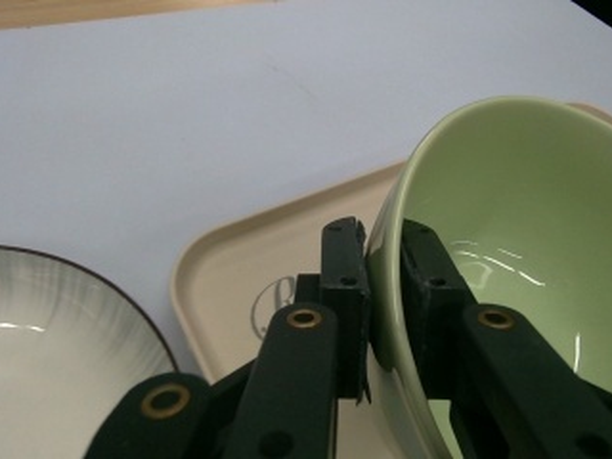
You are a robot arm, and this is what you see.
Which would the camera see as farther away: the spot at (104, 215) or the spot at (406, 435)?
spot at (104, 215)
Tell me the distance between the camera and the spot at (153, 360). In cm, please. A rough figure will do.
16
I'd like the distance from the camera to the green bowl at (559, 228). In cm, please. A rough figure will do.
13
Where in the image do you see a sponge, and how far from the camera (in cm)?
not in this picture
